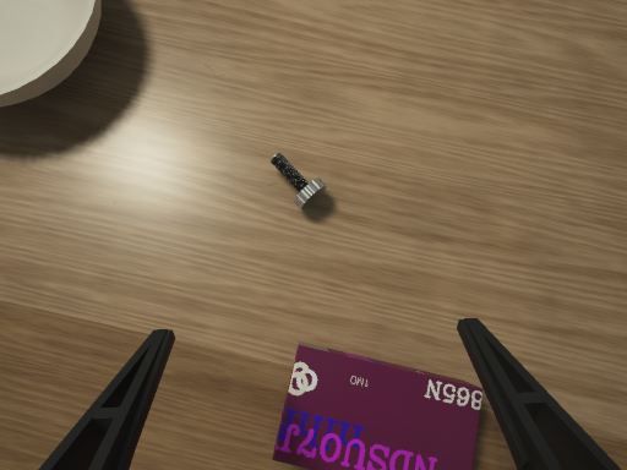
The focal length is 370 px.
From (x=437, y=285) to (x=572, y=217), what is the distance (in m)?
0.09

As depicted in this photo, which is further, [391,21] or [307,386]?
[391,21]

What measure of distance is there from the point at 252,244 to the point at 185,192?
0.05 m

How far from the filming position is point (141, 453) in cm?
18.1

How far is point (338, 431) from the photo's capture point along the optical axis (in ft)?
0.55

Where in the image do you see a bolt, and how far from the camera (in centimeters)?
[304,189], 19.2 centimeters

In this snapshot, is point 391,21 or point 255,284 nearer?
point 255,284

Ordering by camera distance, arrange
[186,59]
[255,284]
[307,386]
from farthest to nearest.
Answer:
1. [186,59]
2. [255,284]
3. [307,386]

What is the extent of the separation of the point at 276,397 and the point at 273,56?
198 millimetres

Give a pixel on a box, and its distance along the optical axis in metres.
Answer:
[375, 415], 0.168 metres

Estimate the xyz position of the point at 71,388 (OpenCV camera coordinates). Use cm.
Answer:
(-12.3, 7.8, 18.6)

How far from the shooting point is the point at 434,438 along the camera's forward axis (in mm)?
167

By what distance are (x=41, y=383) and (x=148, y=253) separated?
0.269 ft

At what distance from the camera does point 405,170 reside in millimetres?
216

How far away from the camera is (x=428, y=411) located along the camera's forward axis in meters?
0.17

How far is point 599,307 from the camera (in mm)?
205

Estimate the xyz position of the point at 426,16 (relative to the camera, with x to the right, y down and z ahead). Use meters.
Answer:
(0.074, -0.142, 0.238)

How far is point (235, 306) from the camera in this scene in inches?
7.75

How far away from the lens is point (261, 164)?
8.40 inches
